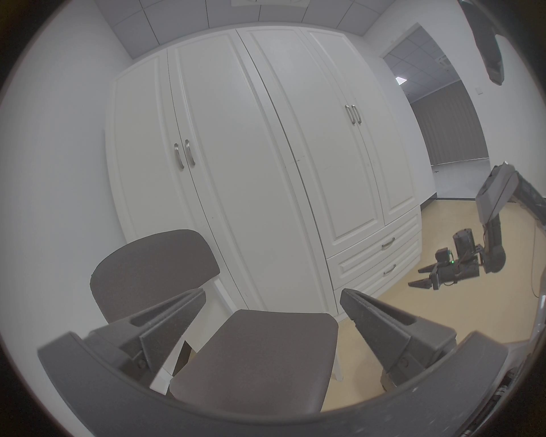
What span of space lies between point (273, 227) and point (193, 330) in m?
0.63

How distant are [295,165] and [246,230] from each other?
31.9 cm

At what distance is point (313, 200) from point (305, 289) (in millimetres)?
397

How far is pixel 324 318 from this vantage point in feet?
1.11

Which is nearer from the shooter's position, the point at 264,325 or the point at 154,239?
the point at 154,239

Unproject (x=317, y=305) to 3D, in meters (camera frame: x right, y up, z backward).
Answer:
(0.220, -0.423, -0.646)

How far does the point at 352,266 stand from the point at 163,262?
0.78m

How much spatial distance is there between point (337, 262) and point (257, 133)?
65.9 centimetres

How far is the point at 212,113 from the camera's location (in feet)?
1.60

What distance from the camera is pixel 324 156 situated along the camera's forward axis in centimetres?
58.2

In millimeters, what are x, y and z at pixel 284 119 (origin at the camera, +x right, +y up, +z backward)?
(49, 411, -538)

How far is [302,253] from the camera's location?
1.979ft

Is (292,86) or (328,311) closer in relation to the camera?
(292,86)

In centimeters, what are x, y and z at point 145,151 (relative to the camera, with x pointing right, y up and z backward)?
(-52.5, 27.8, -45.4)

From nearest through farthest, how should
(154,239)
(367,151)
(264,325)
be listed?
1. (154,239)
2. (264,325)
3. (367,151)

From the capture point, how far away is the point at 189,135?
19.00 inches

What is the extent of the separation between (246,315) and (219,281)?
6.19 inches

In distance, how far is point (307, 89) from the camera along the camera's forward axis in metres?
0.54

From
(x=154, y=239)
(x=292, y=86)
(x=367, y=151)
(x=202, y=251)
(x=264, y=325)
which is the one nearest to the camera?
(x=154, y=239)

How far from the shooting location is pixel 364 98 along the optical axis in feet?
1.94

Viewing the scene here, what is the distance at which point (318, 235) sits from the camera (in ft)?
2.00

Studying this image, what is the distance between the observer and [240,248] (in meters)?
0.56

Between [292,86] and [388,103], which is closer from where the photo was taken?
[292,86]
